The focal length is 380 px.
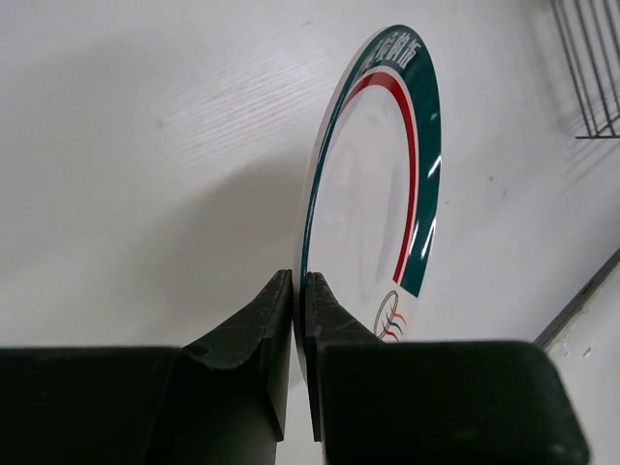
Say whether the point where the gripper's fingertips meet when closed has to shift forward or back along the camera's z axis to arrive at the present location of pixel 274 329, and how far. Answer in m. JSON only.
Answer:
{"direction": "back", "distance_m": 0.061}

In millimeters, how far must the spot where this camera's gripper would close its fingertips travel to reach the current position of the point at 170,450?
115

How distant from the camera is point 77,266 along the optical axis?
0.814ft

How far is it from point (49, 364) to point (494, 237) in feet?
1.470

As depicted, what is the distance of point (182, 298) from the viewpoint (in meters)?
0.272

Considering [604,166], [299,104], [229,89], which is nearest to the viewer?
[229,89]

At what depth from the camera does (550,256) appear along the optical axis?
1.525 feet

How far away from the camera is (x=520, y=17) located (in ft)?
1.407

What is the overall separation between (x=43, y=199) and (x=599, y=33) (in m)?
0.650

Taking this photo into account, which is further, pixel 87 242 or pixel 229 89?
pixel 229 89

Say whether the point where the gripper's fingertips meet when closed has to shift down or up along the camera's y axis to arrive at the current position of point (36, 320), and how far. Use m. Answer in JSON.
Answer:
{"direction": "down", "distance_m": 0.036}

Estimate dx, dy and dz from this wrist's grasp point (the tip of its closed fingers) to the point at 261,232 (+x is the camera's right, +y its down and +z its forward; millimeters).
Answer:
(-35, -21, 151)

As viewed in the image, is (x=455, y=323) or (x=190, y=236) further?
(x=455, y=323)

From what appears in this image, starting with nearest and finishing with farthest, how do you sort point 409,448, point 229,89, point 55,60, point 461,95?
point 409,448 → point 55,60 → point 229,89 → point 461,95

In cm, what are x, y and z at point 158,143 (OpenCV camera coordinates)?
(-11.0, -6.7, 26.8)

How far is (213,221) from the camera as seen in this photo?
28.4cm

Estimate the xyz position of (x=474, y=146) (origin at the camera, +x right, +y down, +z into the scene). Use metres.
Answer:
(0.172, -0.097, 0.402)

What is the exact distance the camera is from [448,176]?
1.272ft

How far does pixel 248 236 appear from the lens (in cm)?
29.5

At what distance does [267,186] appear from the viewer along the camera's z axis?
0.998 feet

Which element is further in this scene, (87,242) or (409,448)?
(87,242)

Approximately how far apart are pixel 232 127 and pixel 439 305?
0.865 feet

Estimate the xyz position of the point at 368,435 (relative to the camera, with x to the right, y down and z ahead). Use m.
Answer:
(0.004, 0.015, 0.029)

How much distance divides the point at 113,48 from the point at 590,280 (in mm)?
596

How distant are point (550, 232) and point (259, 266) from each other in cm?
37.6

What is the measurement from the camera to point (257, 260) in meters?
0.297

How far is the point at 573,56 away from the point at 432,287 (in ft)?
1.178
